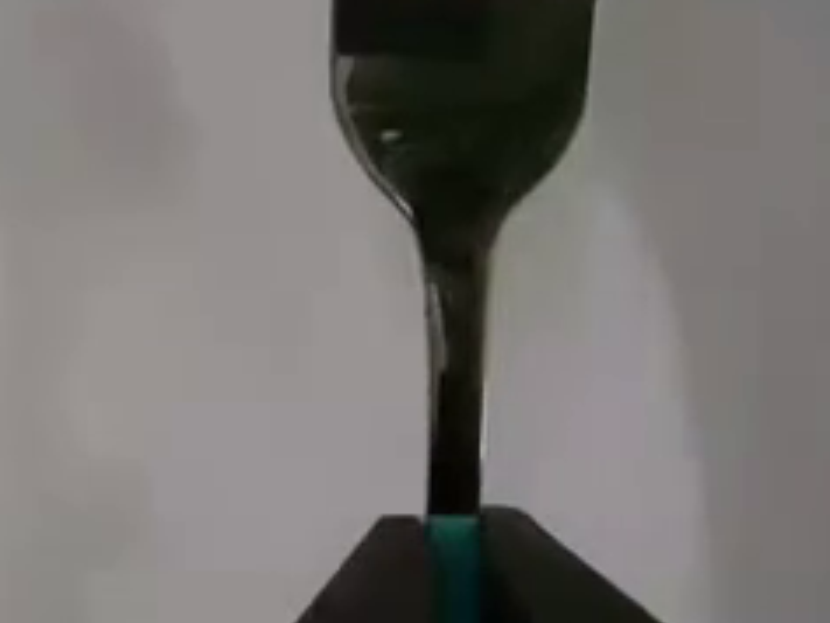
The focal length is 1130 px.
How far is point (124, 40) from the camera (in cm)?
14.0
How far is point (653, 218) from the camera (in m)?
0.136
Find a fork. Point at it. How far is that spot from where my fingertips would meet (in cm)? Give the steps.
Where the fingertips would meet: at (441, 558), depth ≈ 10.9 cm
Fork: at (464, 47), depth ≈ 9.9 cm
Ahead = object depth - fingertip depth = 9.9 - 10.9 = -1.0 cm
Right of the fingertips ≈ 0.1 cm
Down from the fingertips ≈ -4.6 cm
Total distance = √(ahead² + right² + down²) = √((-1.0)² + 0.1² + (-4.6)²) = 4.7 cm
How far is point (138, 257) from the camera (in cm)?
14.1
